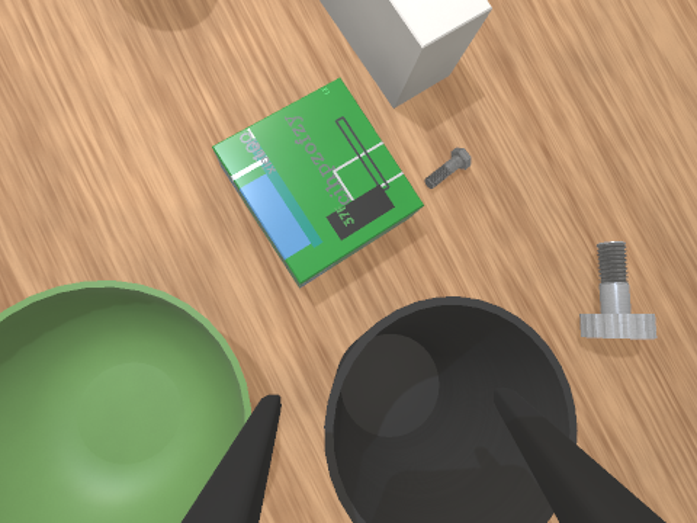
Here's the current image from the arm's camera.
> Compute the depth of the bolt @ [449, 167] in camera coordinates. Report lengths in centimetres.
26.4
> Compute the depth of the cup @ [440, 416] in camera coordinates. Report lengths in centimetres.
24.0
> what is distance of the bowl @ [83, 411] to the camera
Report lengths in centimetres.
22.8
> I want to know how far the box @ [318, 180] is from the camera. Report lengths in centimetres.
22.9
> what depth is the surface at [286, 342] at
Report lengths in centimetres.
24.9
